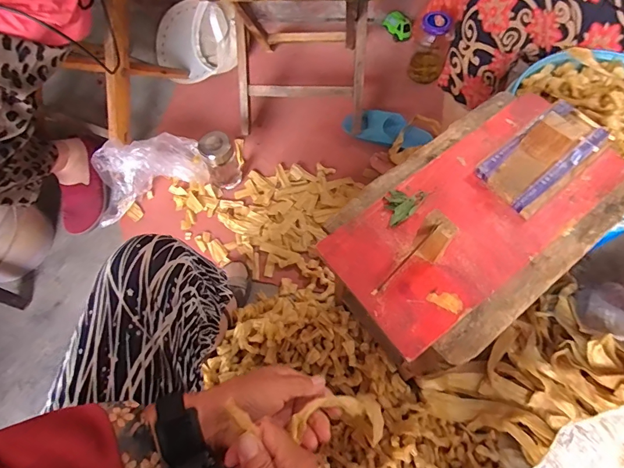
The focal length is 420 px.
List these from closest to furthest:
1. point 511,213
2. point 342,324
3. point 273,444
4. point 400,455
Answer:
1. point 273,444
2. point 511,213
3. point 400,455
4. point 342,324

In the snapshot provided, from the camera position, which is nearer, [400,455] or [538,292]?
[538,292]

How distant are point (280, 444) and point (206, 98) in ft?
3.350

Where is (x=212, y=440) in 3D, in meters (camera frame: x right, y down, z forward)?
(-0.088, 0.182, 0.369)

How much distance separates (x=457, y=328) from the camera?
1.538 feet

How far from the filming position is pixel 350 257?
0.496 meters

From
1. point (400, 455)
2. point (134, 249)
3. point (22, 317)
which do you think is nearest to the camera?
point (134, 249)

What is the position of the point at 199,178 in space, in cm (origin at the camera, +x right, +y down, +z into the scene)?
(-27.1, -13.2, 100.0)

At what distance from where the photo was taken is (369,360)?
2.530ft

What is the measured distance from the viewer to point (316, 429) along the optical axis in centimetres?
40.6

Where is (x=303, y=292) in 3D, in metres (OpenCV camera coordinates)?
(-0.019, 0.125, 0.901)

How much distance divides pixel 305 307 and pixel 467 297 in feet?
1.386

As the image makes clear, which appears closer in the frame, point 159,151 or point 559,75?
point 559,75

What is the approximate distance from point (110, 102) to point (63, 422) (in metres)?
0.781

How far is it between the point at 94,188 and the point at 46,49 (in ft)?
1.169

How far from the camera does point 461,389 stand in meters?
0.830

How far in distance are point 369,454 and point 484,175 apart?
47.6 cm

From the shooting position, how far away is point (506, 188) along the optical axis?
506mm

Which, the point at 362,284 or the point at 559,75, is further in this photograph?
the point at 559,75

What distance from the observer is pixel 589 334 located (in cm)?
74.9

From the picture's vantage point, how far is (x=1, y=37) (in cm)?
63.2

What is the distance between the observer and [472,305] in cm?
47.1
